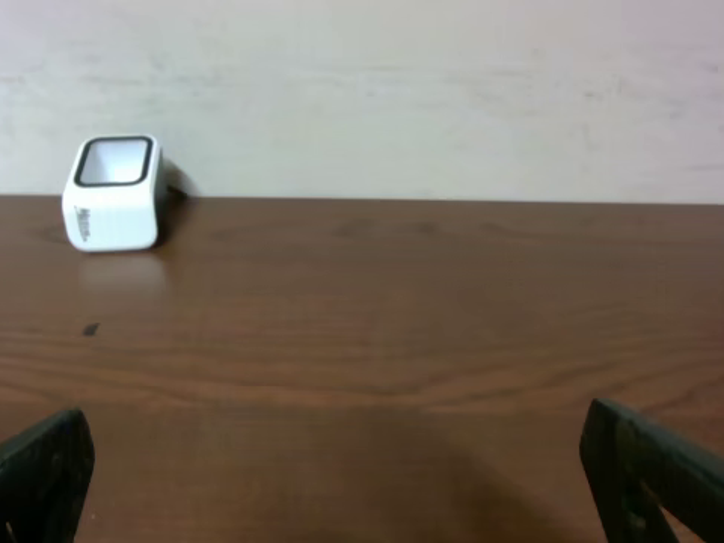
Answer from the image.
Question: Work out whether the spot at pixel [38, 38] or the spot at pixel [187, 331] is the more distant one.
Answer: the spot at pixel [38, 38]

Question: Where along the depth axis is the spot at pixel [309, 474], counting from the camera (centimetres)?
Answer: 27.4 cm

Question: depth of the spot at pixel [190, 211]
(Unit: centimetres)
Answer: 56.4 cm

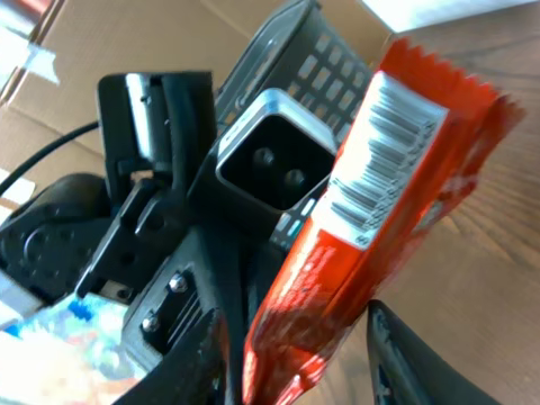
Question: Work out whether the spot at pixel [525, 307] or the spot at pixel [133, 160] is the more distant one.
Answer: the spot at pixel [525, 307]

Question: Where along the depth axis is the spot at pixel [365, 120], counting from the camera (centimetres)?
Answer: 7.0 cm

Question: depth of the spot at pixel [281, 332]
(Unit: centimetres)
Answer: 8.6 cm

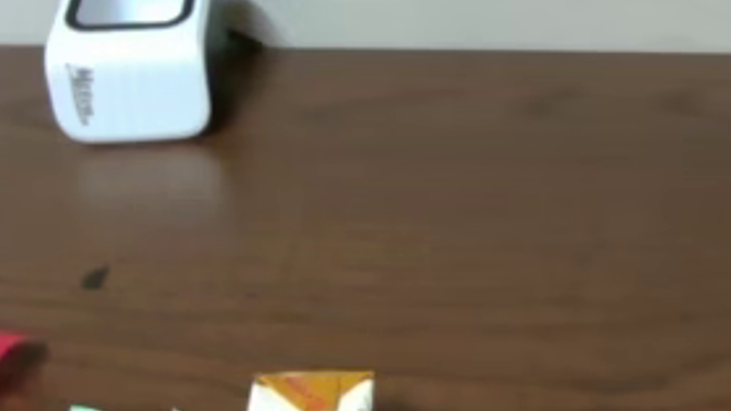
Question: Work out whether the spot at pixel [486, 320] or the spot at pixel [239, 90] is the more distant one.
Answer: the spot at pixel [239, 90]

Question: Where along the depth axis is the spot at pixel [459, 250], counting from the camera (centimetres)?
Answer: 40.6 cm

Question: depth of the spot at pixel [229, 236]
(Unit: centimetres)
Answer: 43.3 cm

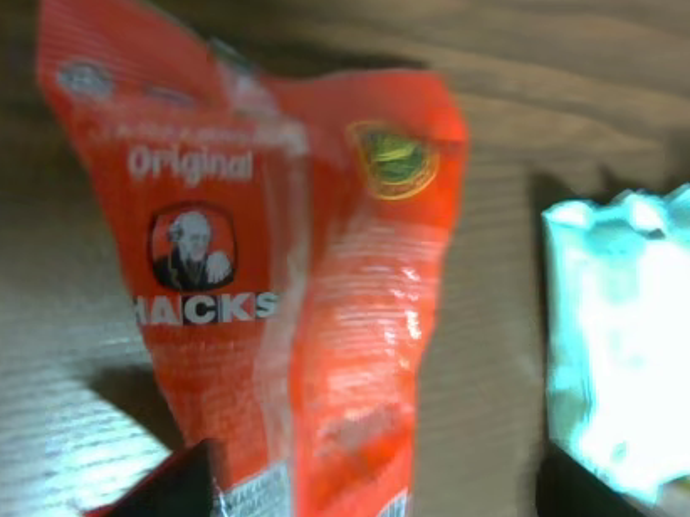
Question: Work out whether the spot at pixel [430, 353] or the spot at pixel [274, 425] is the more distant one.
Answer: the spot at pixel [430, 353]

Question: Where along the depth axis is the spot at pixel [459, 39], counting from the camera (centimetres)?
Answer: 18.5 cm

Question: depth of the spot at pixel [637, 207]
(Unit: centimetres)
Answer: 20.2 cm

